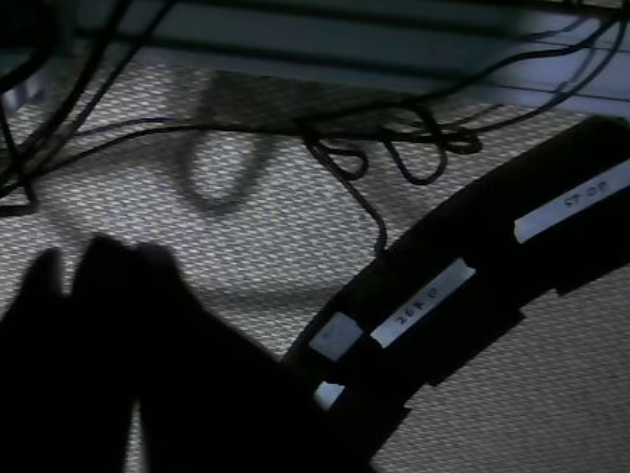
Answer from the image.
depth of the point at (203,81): 71.5 cm
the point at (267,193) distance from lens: 77.5 cm
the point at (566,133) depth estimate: 79.5 cm
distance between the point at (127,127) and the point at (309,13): 18.6 cm
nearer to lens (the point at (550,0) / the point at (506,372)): the point at (550,0)
